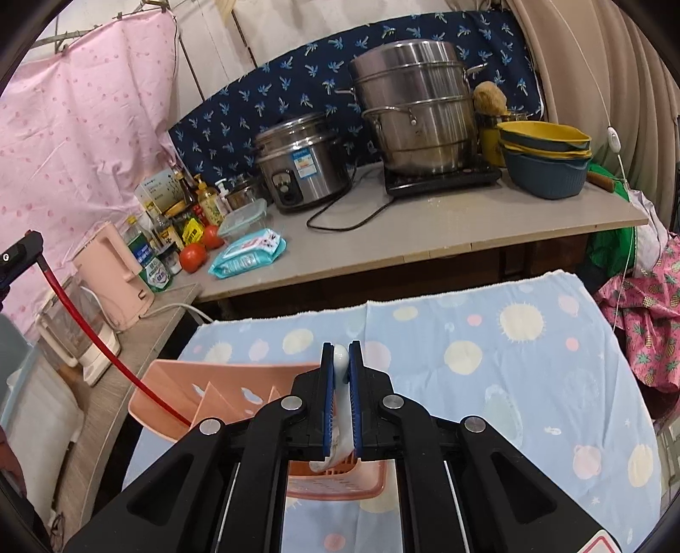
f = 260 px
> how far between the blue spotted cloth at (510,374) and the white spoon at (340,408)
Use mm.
approx. 221 millimeters
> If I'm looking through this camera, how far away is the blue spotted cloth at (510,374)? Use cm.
approx. 22.9 centimeters
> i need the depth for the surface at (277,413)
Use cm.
approx. 6.9 centimeters
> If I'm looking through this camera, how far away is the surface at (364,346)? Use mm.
approx. 326 millimeters
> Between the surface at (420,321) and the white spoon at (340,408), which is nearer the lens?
the white spoon at (340,408)
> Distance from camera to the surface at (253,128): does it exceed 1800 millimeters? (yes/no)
no
